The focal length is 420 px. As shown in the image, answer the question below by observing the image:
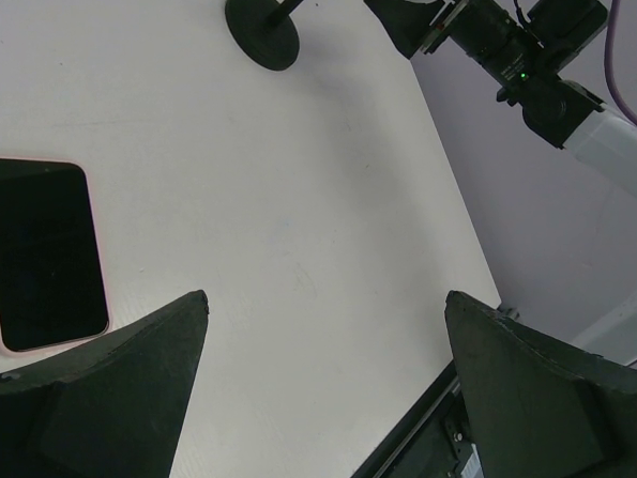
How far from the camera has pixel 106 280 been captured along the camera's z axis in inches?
13.94

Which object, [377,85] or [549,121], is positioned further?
[377,85]

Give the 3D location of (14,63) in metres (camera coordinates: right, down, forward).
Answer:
(-0.247, -0.143, 0.350)

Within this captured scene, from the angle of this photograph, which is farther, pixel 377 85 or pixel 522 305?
pixel 522 305

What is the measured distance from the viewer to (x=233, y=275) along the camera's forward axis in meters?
0.440

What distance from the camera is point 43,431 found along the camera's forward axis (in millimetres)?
65

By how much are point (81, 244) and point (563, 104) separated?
0.487 metres

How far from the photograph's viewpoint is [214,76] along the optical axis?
0.491 metres

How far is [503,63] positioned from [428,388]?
17.73 inches

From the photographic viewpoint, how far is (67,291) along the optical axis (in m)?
0.325

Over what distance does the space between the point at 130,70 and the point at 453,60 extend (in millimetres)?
664

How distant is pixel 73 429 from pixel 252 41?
1.767ft

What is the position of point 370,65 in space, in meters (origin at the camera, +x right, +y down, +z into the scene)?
(0.092, -0.303, 0.740)

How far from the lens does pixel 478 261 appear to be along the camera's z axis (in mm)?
833

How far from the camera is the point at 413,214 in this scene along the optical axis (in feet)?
2.331

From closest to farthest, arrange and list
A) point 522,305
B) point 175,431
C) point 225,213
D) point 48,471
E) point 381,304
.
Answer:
point 48,471, point 175,431, point 225,213, point 381,304, point 522,305

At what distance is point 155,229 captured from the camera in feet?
1.296

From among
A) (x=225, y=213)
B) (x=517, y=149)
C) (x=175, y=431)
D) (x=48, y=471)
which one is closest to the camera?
(x=48, y=471)

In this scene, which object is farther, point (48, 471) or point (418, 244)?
point (418, 244)

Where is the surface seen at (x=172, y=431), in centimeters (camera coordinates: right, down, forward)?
(-4.1, 5.4, 11.7)

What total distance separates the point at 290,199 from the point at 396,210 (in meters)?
0.225

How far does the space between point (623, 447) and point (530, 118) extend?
1.586 feet

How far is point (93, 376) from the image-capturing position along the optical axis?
7.9 cm
